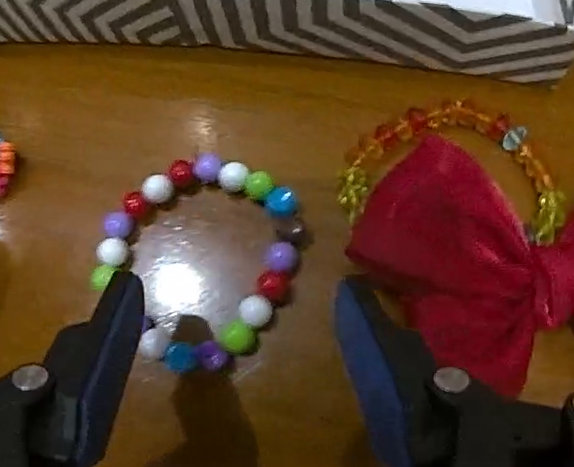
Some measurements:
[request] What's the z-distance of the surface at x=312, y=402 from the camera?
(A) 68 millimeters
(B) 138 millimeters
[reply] (B) 138 millimeters
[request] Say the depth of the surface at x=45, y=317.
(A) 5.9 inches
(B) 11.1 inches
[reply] (A) 5.9 inches
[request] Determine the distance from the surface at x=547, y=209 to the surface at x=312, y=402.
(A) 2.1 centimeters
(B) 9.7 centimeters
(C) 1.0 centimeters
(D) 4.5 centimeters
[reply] (B) 9.7 centimeters
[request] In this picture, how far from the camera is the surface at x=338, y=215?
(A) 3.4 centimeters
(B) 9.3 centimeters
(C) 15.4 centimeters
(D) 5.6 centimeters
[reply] (C) 15.4 centimeters
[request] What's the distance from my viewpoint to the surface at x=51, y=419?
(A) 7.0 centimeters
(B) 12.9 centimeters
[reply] (A) 7.0 centimeters
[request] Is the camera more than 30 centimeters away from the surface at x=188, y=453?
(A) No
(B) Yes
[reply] (A) No
